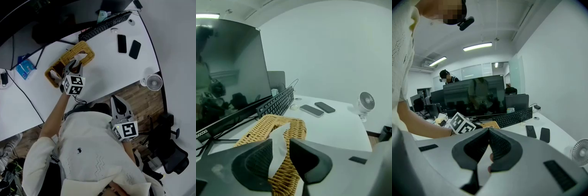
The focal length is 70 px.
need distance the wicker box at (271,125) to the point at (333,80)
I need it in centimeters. approximately 62.2 cm
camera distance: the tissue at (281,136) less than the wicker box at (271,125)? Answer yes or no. yes
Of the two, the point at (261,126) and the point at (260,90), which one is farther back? the point at (260,90)
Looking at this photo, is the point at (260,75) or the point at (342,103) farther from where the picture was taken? the point at (342,103)
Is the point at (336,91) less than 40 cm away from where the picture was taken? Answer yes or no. no
